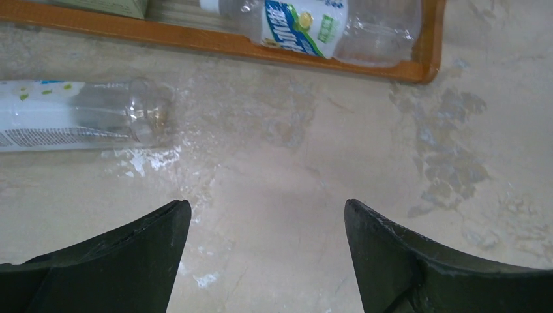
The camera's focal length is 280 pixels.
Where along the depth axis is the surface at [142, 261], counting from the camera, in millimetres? Roughly 95 millimetres.
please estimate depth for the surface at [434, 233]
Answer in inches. Close to 12.8 inches.
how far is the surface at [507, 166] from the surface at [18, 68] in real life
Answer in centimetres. Estimated: 55.9 centimetres.
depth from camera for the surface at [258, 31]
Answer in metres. Depth: 0.253 metres.
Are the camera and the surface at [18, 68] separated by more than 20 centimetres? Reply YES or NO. YES
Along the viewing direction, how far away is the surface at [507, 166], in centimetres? 34.0 centimetres, roughly.
